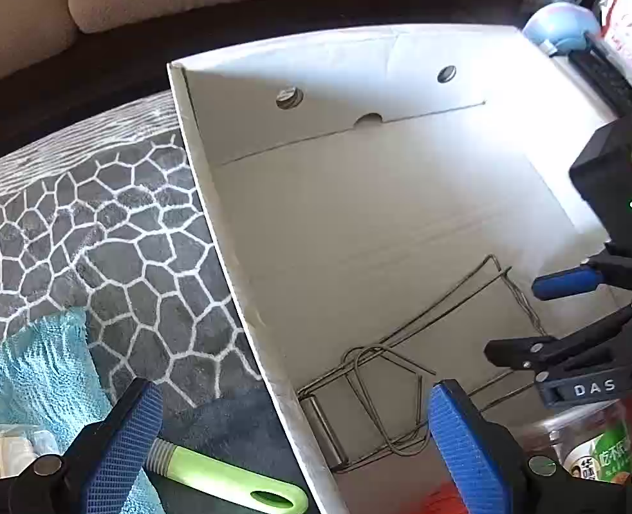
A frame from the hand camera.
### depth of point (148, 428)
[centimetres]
10.2

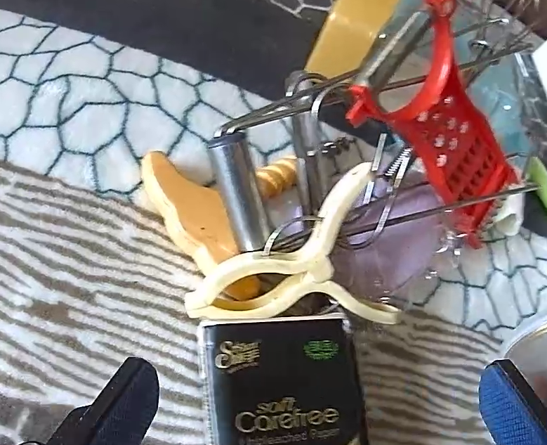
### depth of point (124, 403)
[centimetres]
9.2

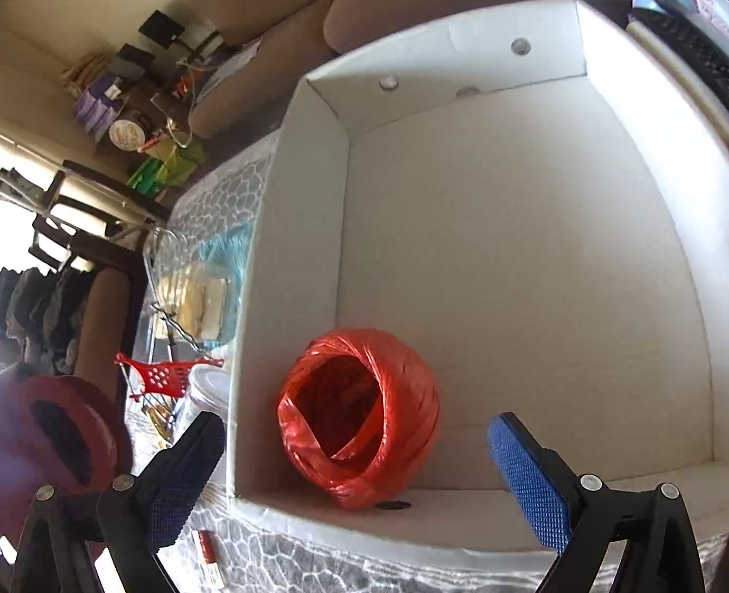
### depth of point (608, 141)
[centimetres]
21.3

